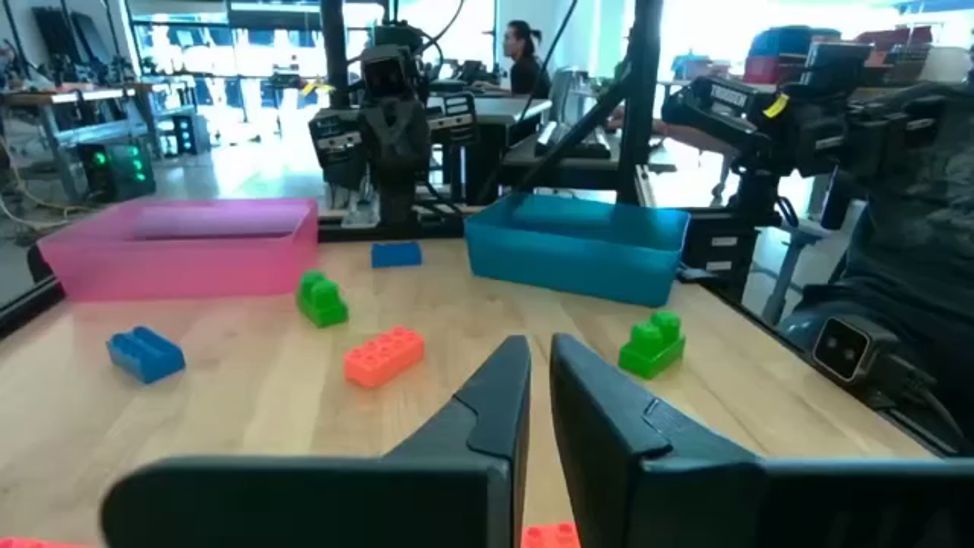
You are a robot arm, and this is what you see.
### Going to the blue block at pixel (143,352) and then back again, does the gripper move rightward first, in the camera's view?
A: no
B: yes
A

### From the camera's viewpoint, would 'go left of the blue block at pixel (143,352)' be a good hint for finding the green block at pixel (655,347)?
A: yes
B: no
B

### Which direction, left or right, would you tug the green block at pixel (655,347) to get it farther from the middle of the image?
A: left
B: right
B

